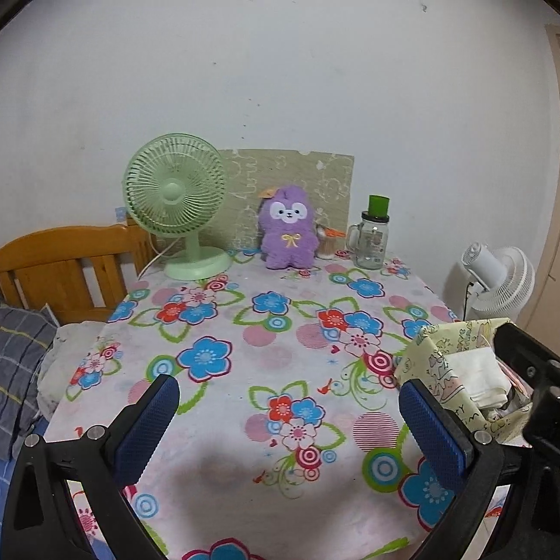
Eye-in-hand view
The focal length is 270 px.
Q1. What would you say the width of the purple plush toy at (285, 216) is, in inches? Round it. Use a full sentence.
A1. The width of the purple plush toy at (285, 216) is 5 in.

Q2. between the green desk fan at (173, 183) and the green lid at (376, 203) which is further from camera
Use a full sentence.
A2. Between the green desk fan at (173, 183) and the green lid at (376, 203), the greater distance from the camera belongs to the green lid.

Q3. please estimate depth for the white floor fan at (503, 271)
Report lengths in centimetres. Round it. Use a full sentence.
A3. In camera coordinates, the white floor fan at (503, 271) has a depth of 66 cm.

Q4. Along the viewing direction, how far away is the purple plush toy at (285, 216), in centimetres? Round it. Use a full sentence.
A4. The purple plush toy at (285, 216) sits 62 cm from the camera.

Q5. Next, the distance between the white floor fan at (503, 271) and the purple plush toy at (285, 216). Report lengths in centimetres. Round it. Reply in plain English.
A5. Straight-line distance, the white floor fan at (503, 271) to the purple plush toy at (285, 216): 73 cm.

